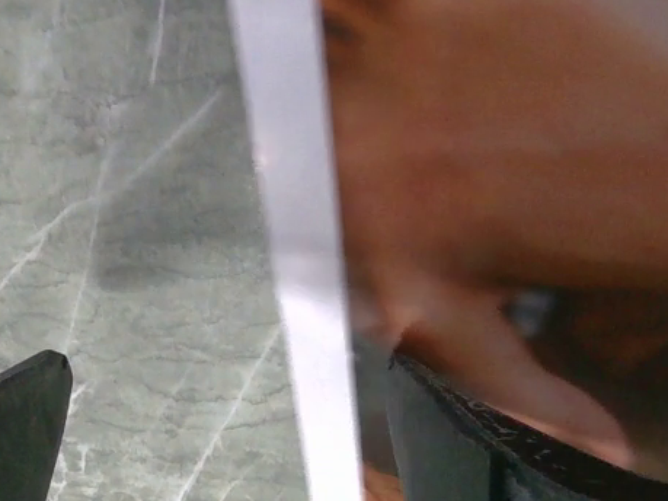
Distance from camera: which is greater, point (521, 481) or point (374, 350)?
point (374, 350)
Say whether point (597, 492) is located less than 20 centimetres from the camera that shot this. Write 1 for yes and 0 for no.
1
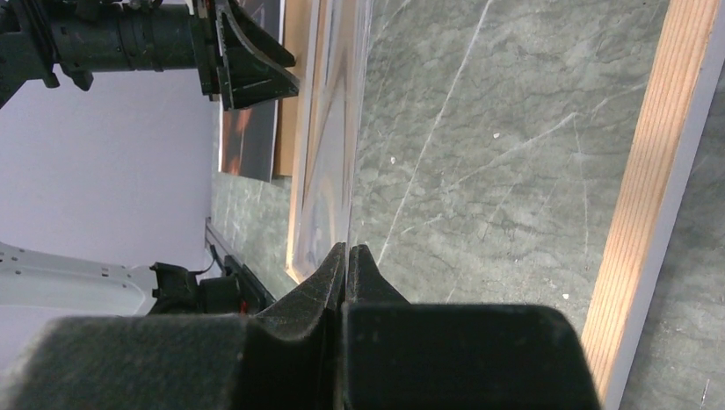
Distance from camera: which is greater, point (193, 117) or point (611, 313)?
point (193, 117)
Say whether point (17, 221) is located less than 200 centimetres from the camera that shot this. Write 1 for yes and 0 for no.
1
